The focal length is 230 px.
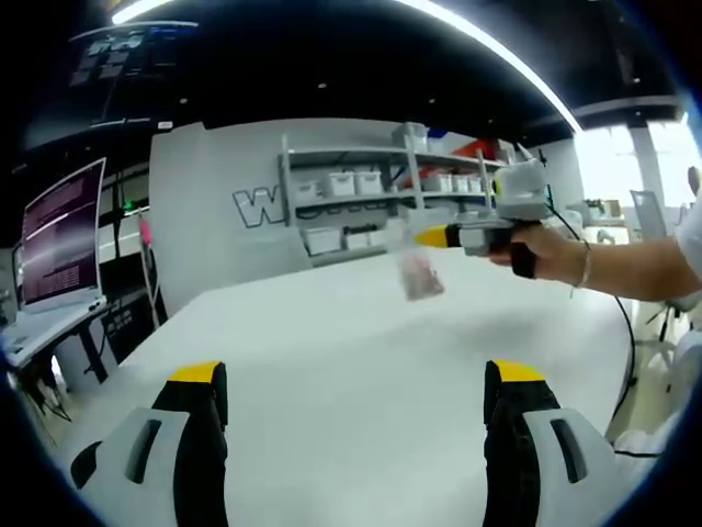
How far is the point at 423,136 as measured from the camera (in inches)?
114.62

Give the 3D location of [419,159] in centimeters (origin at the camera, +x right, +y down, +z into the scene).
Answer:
(93.6, -149.9, 307.5)

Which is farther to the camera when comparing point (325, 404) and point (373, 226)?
point (373, 226)

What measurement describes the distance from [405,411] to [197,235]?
2.88 meters

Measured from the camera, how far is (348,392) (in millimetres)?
218

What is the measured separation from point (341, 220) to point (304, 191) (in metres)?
0.78

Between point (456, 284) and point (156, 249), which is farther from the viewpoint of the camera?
point (156, 249)

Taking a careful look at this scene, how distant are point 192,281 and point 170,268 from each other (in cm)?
33.2

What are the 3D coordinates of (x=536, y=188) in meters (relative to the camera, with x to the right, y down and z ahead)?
(0.212, -0.087, 0.200)

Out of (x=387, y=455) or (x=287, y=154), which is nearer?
(x=387, y=455)

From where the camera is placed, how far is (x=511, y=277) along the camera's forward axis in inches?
19.33

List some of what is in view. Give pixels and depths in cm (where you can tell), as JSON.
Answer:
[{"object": "monitor", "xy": [60, 236]}, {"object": "white table", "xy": [329, 329], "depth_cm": 39.6}, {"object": "cable", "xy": [632, 342]}, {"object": "small clear resealable bag", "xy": [417, 273]}]

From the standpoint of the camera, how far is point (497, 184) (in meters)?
0.23

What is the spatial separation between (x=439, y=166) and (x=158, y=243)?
419.9 centimetres

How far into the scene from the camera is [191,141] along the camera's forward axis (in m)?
2.10

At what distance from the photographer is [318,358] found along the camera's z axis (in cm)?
29.8

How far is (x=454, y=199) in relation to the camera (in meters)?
3.66

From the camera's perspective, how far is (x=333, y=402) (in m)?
0.20
